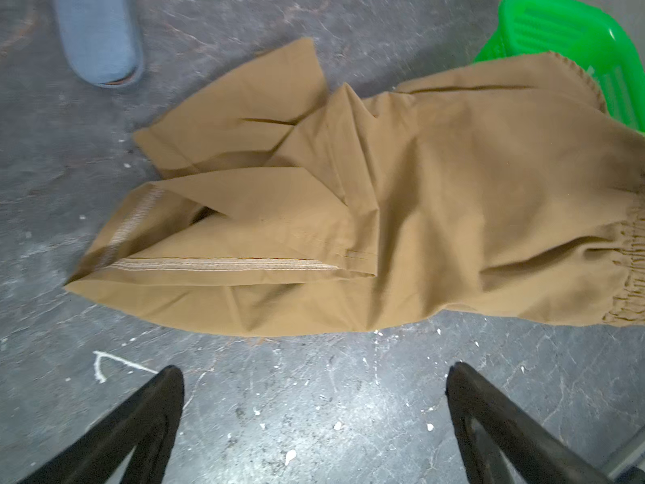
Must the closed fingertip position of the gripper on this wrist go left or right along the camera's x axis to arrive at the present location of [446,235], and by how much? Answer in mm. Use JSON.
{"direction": "right", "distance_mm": 125}

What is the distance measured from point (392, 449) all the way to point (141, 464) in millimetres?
293

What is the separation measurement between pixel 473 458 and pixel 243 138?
0.969 ft

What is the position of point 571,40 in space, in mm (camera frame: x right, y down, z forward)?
(377, -284, 404)

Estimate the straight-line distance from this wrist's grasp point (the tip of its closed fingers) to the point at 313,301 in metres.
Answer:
0.179

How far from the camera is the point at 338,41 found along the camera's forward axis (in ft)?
1.170

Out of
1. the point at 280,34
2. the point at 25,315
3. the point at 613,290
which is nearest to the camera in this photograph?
the point at 25,315

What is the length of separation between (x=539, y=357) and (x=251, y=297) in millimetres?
397

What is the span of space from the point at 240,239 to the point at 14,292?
0.185 meters

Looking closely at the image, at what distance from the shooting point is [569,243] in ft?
0.799

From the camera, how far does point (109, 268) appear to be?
215mm

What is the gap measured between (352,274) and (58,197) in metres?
0.278

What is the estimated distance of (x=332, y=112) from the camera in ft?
0.914

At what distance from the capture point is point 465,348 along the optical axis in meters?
0.349

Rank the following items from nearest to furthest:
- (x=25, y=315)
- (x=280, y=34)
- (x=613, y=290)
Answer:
(x=25, y=315) → (x=613, y=290) → (x=280, y=34)

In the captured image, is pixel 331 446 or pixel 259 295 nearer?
pixel 259 295

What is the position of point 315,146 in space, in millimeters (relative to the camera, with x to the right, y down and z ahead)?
(-7, -97, 288)

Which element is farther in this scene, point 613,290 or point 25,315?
point 613,290

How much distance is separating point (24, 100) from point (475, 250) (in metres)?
0.439

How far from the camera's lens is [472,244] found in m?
0.265

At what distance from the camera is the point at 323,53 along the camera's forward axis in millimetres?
347

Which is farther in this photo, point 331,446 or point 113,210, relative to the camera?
point 331,446

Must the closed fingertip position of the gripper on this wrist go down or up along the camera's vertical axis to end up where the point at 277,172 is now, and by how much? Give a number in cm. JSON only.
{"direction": "up", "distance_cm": 11.2}

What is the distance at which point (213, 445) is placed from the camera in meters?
0.249

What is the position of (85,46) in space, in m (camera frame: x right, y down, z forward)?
(-0.215, -0.165, 0.233)

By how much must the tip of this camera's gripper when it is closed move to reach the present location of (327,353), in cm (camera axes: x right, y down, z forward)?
(0.7, 6.3, 19.8)

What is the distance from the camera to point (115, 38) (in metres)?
0.239
